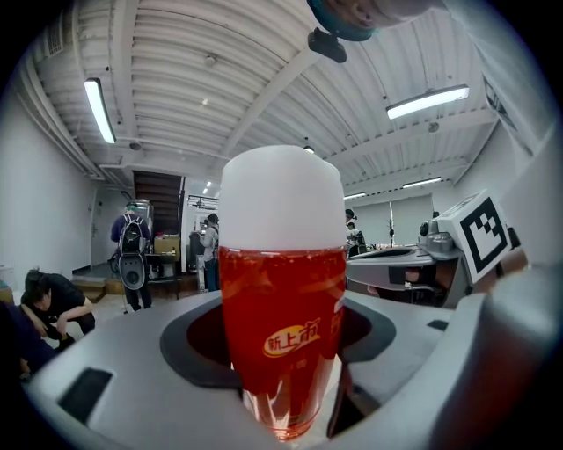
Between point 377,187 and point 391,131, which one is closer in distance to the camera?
point 391,131

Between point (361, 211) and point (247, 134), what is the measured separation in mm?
4938

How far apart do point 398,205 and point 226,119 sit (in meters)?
5.841

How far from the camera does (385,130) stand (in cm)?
171.2

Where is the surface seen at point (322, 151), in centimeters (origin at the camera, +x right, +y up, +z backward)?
(90.7, 158.1, -259.3)

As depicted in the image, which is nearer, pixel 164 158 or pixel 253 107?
pixel 253 107

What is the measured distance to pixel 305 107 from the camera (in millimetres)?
1526

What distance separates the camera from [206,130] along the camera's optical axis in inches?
72.34

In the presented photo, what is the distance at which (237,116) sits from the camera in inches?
65.19

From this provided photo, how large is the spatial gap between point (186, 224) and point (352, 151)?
4.630m

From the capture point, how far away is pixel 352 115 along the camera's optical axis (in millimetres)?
1568

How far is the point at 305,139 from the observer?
7.254 ft

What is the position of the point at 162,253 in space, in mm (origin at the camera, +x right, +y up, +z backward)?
(-2516, -627, -2233)

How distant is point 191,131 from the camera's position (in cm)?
176.9

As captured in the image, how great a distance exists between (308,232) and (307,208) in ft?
0.037

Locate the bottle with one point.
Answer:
[281,298]

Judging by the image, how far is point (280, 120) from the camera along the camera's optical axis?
70.72 inches

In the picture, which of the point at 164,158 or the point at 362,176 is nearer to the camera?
the point at 164,158
